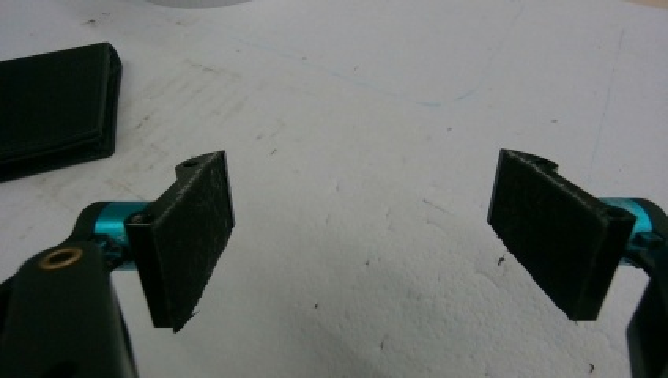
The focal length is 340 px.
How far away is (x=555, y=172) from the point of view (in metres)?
0.089

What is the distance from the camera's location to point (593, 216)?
71 millimetres

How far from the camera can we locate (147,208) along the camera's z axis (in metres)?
0.074

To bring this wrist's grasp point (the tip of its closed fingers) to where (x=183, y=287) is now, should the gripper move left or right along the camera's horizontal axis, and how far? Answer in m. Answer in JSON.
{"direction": "left", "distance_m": 0.043}

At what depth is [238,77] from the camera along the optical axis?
0.743 ft

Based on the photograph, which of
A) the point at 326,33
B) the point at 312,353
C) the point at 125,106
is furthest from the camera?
the point at 326,33

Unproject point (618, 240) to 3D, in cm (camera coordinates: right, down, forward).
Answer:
(5.8, 1.1, 6.9)

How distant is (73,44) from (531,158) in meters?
0.317

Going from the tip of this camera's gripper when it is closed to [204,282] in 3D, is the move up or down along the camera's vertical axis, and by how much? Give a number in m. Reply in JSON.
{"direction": "down", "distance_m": 0.017}

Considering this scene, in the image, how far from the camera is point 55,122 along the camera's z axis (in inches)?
7.14

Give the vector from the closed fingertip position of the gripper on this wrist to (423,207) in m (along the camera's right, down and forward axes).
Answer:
(0.034, 0.002, 0.050)

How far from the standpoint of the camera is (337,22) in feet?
0.866

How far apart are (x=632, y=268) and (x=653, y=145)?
0.084 m

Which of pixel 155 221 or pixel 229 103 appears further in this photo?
pixel 229 103

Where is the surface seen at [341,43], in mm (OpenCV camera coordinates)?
(5, -105, 247)

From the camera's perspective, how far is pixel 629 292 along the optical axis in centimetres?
13.5

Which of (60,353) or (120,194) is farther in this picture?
(120,194)

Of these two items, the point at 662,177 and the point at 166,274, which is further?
the point at 662,177

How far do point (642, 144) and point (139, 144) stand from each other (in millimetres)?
275

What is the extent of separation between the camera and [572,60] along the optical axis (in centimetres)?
22.7

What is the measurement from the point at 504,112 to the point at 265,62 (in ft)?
0.517

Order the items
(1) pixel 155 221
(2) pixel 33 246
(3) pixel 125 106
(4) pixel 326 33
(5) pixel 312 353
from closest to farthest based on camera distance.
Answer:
(1) pixel 155 221, (5) pixel 312 353, (2) pixel 33 246, (3) pixel 125 106, (4) pixel 326 33

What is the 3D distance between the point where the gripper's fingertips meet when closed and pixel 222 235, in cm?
4.4

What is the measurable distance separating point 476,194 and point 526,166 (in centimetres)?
7.7

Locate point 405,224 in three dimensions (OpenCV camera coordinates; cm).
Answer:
(3.3, 1.7, 15.7)

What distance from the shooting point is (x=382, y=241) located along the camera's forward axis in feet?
0.500

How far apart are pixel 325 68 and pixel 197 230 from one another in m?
0.174
